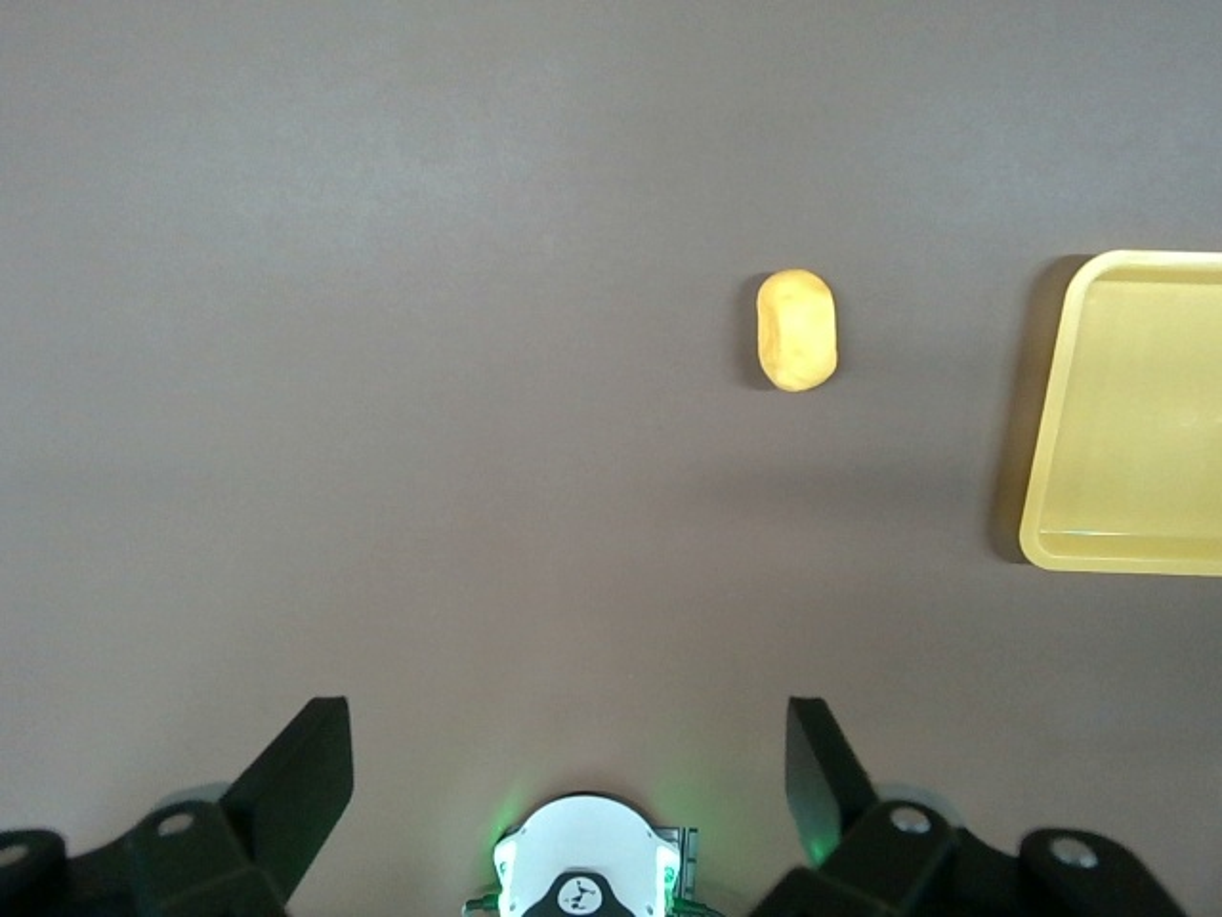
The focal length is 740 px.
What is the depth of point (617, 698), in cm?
68.6
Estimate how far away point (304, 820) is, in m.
0.129
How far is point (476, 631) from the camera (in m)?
0.672
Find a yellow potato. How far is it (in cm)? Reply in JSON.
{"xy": [795, 304], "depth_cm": 53.6}
